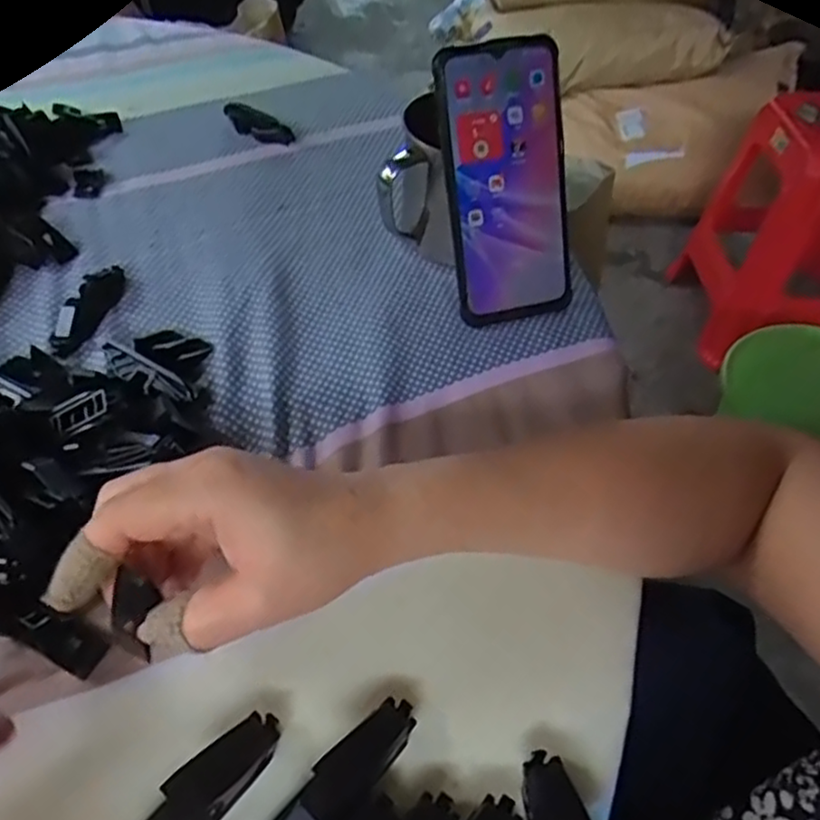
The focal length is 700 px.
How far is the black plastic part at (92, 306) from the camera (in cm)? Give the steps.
Opposite edges: (119, 267), (53, 354)
Physical size parallel to the image plane ≈ 7.0 cm
Apparent size = √((119 − 53)² + (354 − 267)²) = 109 px
Depth = focal length × physical size ÷ apparent size = 700 × 7.0 ÷ 109 = 45.0 cm
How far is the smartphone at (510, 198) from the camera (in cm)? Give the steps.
Opposite edges: (493, 40), (519, 318)
Physical size parallel to the image plane ≈ 17.1 cm
Apparent size = √((519 − 493)² + (318 − 40)²) = 279 px
Depth = focal length × physical size ÷ apparent size = 700 × 17.1 ÷ 279 = 42.9 cm
